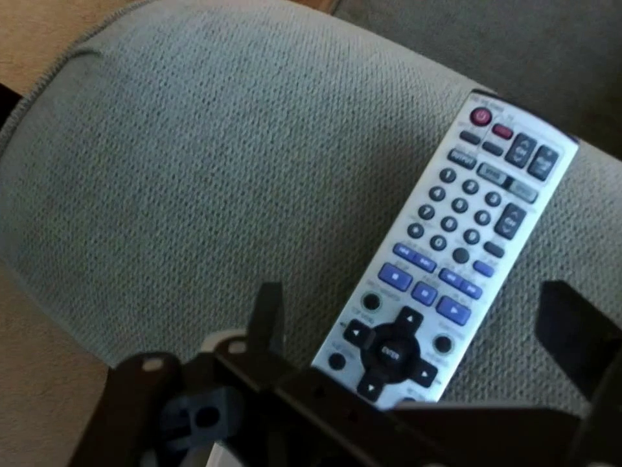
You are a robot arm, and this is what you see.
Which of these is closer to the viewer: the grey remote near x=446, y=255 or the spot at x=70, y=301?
The grey remote near x=446, y=255
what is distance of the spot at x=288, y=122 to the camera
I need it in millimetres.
Approximately 238mm
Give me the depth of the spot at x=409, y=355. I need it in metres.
Approximately 0.198m
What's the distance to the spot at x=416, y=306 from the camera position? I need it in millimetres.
Approximately 201mm
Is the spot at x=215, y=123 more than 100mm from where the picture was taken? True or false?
True
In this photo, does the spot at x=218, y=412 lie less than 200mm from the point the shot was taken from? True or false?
True
